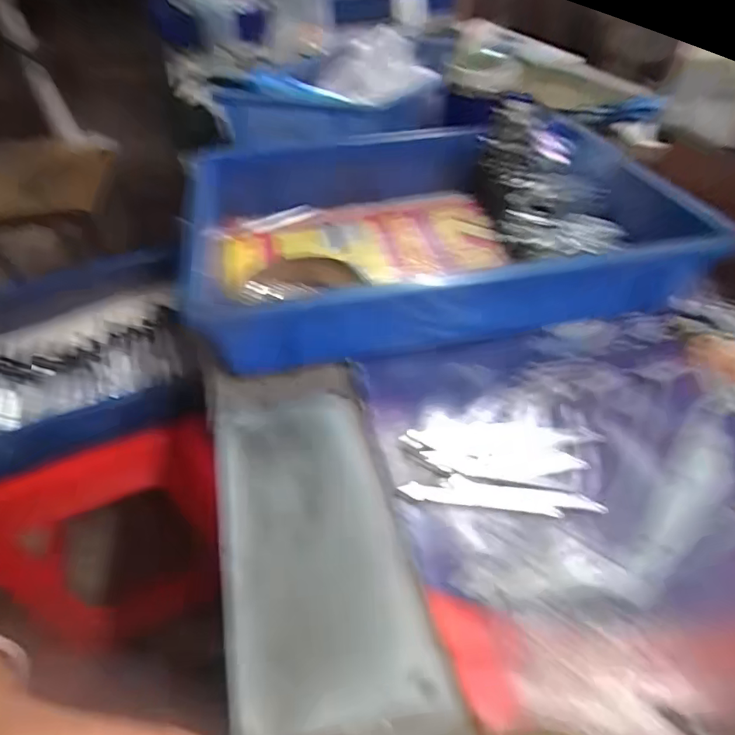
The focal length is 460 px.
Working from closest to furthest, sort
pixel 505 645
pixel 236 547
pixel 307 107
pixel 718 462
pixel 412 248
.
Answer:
pixel 505 645 → pixel 236 547 → pixel 718 462 → pixel 412 248 → pixel 307 107

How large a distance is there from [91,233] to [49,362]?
850mm

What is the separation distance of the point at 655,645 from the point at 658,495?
9.2 centimetres

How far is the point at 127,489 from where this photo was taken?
0.567 meters

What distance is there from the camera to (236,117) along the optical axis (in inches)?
26.27

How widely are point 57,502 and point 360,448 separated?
0.429 meters

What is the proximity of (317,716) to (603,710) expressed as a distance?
136 mm

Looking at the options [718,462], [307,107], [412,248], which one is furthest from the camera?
[307,107]

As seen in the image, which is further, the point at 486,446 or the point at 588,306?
the point at 588,306

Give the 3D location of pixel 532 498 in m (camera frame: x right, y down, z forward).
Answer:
(0.105, 0.083, 0.285)

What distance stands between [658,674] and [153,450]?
529 mm

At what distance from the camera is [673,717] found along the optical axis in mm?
206

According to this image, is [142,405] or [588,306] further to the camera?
[142,405]

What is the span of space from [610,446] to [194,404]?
1.417ft

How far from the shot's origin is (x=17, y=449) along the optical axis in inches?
18.77

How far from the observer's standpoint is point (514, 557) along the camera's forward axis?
0.859ft

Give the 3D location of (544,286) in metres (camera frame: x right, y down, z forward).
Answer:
(0.136, -0.061, 0.348)

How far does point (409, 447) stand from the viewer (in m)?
0.312

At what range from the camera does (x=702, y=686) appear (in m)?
0.215

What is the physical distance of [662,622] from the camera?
0.774 feet

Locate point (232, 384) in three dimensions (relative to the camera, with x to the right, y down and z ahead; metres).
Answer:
(-0.106, 0.014, 0.360)

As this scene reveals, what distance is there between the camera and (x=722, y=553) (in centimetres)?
25.9

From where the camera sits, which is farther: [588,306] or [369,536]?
[588,306]
